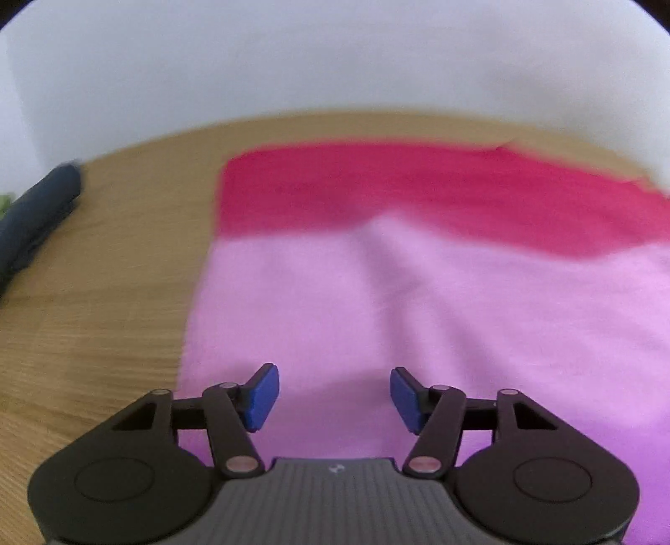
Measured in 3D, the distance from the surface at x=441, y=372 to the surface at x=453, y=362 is 1 cm.
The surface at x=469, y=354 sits 17 cm from the camera.
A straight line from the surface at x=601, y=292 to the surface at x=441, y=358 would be 16 cm long.
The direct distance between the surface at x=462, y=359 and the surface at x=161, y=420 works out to 15 cm.
